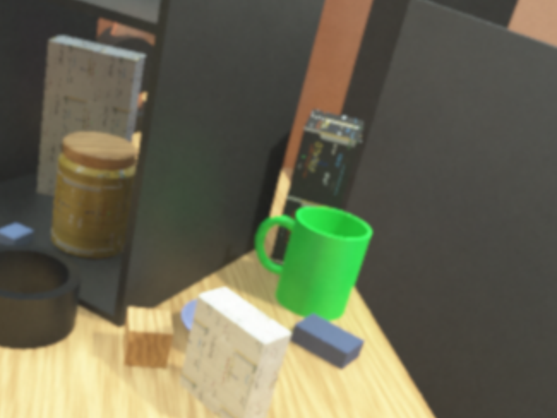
[request] Tell me how far into the scene the block at x=148, y=338 sits, measured from the camera.
[reply] 54.5 cm.
[request] Which one's further back, the spot at x=245, y=341 or the box at x=319, y=170?
[reply] The box at x=319, y=170.
[request] Taking 70 cm as the threshold, is the spot at x=448, y=101 beyond it from the camera? Answer yes or no.
[reply] Yes.
[request] What distance is the spot at x=194, y=221 from the camera at?
[reply] 65.8 cm.
[request] How far is the block at x=148, y=338 from the box at x=319, y=170?
[reply] 28.9 cm.
